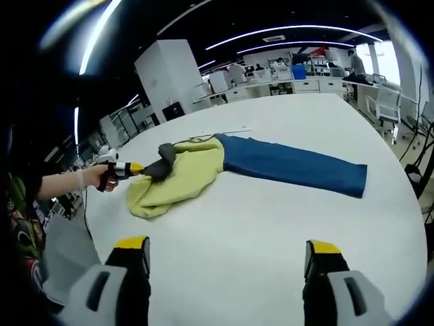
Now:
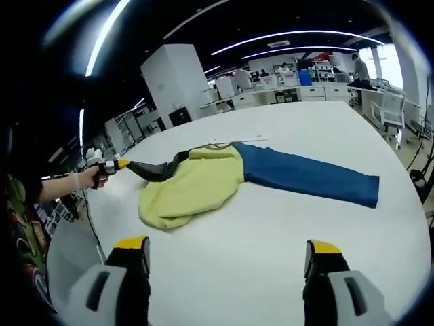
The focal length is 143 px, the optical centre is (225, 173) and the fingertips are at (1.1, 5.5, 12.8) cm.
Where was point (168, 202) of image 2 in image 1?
[151, 193]
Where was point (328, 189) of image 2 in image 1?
[311, 178]
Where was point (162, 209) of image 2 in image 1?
[145, 199]
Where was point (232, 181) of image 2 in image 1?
[211, 171]
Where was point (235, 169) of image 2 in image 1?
[216, 159]
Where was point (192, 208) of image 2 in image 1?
[171, 197]
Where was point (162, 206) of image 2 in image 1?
[145, 196]
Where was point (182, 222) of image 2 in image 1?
[161, 211]
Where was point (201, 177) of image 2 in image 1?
[184, 168]
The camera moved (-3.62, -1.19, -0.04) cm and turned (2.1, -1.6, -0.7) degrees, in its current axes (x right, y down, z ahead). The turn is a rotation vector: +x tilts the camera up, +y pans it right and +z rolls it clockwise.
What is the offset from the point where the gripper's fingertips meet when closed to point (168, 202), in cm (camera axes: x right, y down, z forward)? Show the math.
Match in image 1: (151, 193)
Lens distortion: too large to triangulate
Estimated depth: about 32.2 cm
Right of the camera: about -13.8 cm
Down from the camera: about 7.1 cm
From the fingertips = (right, down, depth) - fingertips = (-13.8, 7.1, 32.2) - (1.1, 5.5, 12.8) = (-14.9, 1.6, 19.4) cm
Would closing now pinch that exact spot? no
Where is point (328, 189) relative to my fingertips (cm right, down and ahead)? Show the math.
Match in image 1: (311, 178)
Lens distortion: too large to triangulate
Estimated depth: about 21.8 cm
Right of the camera: about 19.5 cm
Down from the camera: about 2.9 cm
From the fingertips = (right, down, depth) - fingertips = (19.5, 2.9, 21.8) - (1.1, 5.5, 12.8) = (18.4, -2.6, 9.0) cm
Would closing now pinch that exact spot? no
